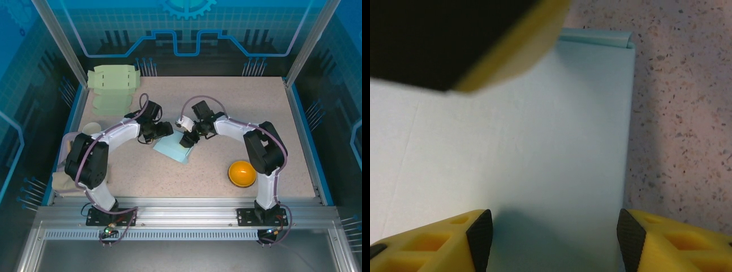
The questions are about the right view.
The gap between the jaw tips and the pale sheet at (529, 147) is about 37 mm.
